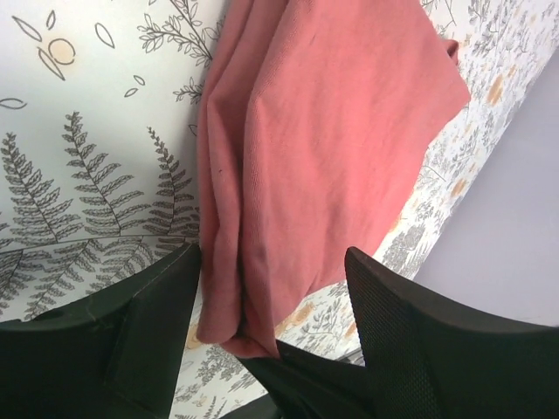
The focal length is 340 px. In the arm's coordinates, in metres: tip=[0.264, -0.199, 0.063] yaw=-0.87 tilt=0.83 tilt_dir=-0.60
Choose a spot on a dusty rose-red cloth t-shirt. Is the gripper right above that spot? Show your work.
Dusty rose-red cloth t-shirt: pixel (328, 96)
Where the gripper would land: (262, 248)
Gap right in the picture ~ 0.064 m
Gap up in the picture ~ 0.047 m
Picture right, in the arm's axes = (cos(yaw), sin(yaw)) = (cos(-0.87), sin(-0.87)) = (0.645, -0.764)
Picture up, in the arm's axes = (-sin(yaw), cos(yaw)) = (0.764, 0.645)
Move = gap right * picture right + gap up * picture up = 0.064 * (0.645, -0.764) + 0.047 * (0.764, 0.645) = (0.077, -0.019) m
New position = tip + move = (0.264, -0.199) + (0.077, -0.019) = (0.341, -0.218) m
Distance to move = sqrt(0.077**2 + (-0.019)**2) = 0.079 m
Lined up (within 0.02 m)? 0.079 >= 0.02, so no
